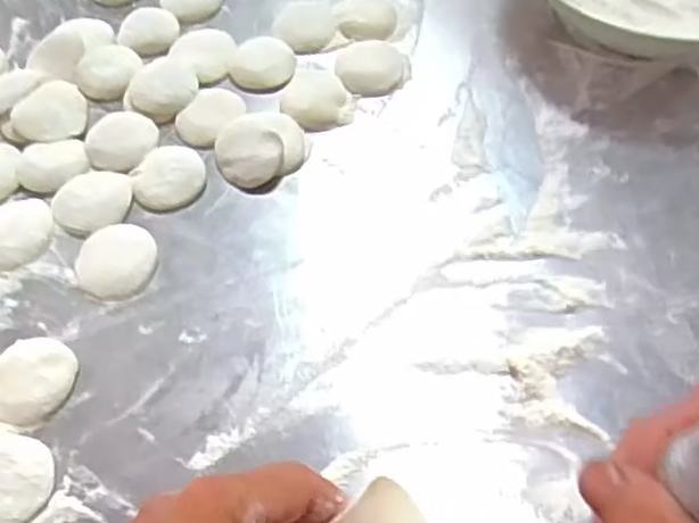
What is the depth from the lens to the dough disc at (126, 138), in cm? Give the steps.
Edge pixels: (84, 141), (158, 141)
Physical span across the view ≈ 4.2 cm
Span in pixels = 158 - 84 = 74 px
Focal length ≈ 730 px
Distance = focal length · physical span / span in pixels = 730 · 4.2 / 74 = 41.4 cm
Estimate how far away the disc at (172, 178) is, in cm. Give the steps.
Edge pixels: (129, 174), (206, 174)
Physical span across the view ≈ 4.2 cm
Span in pixels = 206 - 129 = 77 px
Distance = focal length · physical span / span in pixels = 730 · 4.2 / 77 = 39.8 cm
